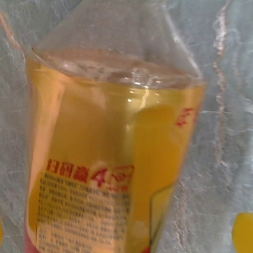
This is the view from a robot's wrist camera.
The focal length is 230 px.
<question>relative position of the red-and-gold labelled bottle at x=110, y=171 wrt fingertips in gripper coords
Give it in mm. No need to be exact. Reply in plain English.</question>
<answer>Measured from the fingertips in the gripper frame, the red-and-gold labelled bottle at x=110, y=171 lies 2 mm left, 34 mm up and 13 mm back.</answer>
